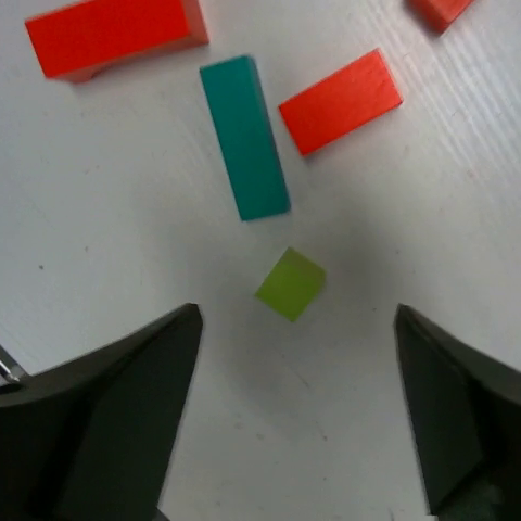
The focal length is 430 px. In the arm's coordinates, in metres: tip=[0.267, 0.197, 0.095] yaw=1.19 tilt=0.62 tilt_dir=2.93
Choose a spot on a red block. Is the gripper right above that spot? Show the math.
Red block: at (360, 91)
Going straight down, the gripper lands at: (324, 254)
Gap right in the image: about 0.018 m
Gap up in the image: about 0.079 m
Image right, in the arm's axes = (cos(yaw), sin(yaw)) = (cos(1.19), sin(1.19)) = (0.372, 0.928)
Image up, in the arm's axes = (-sin(yaw), cos(yaw)) = (-0.928, 0.372)
Move = gap right * image right + gap up * image up = 0.018 * (0.372, 0.928) + 0.079 * (-0.928, 0.372) = (-0.067, 0.046) m
Target = tip + move = (0.267, 0.197) + (-0.067, 0.046) = (0.200, 0.243) m
Distance to move = sqrt((-0.067)^2 + 0.046^2) = 0.081 m
Lined up (within 0.02 m)? 0.081 >= 0.02, so no
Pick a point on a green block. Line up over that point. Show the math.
Green block: at (230, 81)
Going straight down, the gripper lands at: (324, 254)
Gap right in the image: about -0.044 m
Gap up in the image: about 0.086 m
Image right, in the arm's axes = (cos(yaw), sin(yaw)) = (cos(1.19), sin(1.19)) = (0.372, 0.928)
Image up, in the arm's axes = (-sin(yaw), cos(yaw)) = (-0.928, 0.372)
Move = gap right * image right + gap up * image up = -0.044 * (0.372, 0.928) + 0.086 * (-0.928, 0.372) = (-0.096, -0.009) m
Target = tip + move = (0.267, 0.197) + (-0.096, -0.009) = (0.171, 0.188) m
Distance to move = sqrt((-0.096)^2 + (-0.009)^2) = 0.096 m
Lined up already (within 0.02 m)? 0.096 >= 0.02, so no
